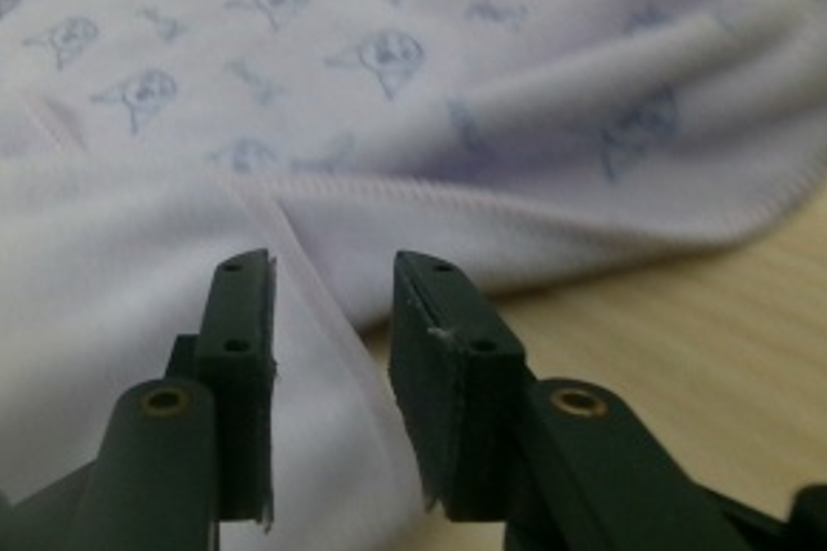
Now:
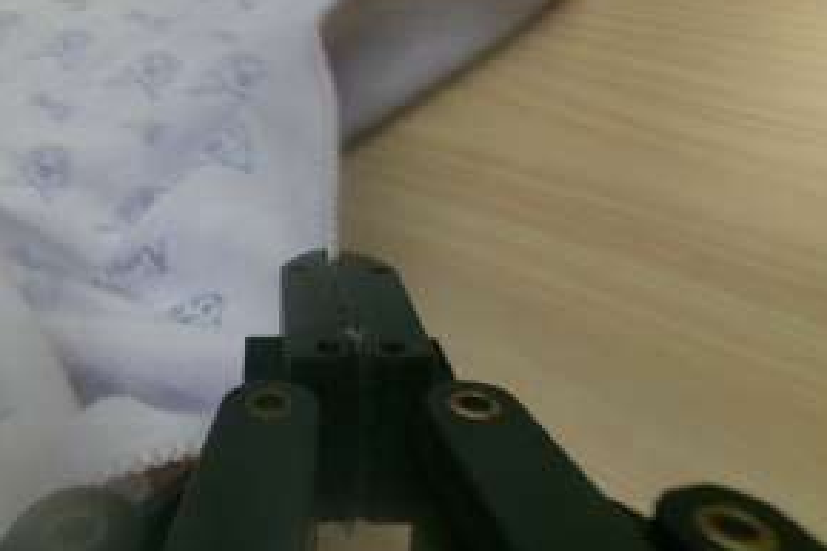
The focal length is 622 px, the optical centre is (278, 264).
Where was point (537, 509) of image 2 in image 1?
on the gripper
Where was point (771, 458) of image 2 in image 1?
out of view
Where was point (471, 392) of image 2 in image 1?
on the gripper
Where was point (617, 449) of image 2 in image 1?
out of view
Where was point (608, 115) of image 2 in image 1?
hidden
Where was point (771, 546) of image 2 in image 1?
on the gripper
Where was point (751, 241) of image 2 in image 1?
out of view
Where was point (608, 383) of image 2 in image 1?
out of view
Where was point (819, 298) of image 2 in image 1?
out of view
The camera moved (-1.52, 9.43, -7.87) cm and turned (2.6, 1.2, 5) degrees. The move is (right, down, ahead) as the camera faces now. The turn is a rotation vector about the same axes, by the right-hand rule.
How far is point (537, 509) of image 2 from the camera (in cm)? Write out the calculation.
In image 1: it moves with the camera, so can't triangulate
Depth: about 5.5 cm
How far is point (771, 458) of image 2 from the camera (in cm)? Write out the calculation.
In image 1: out of view, so can't triangulate
Depth: about 13.1 cm
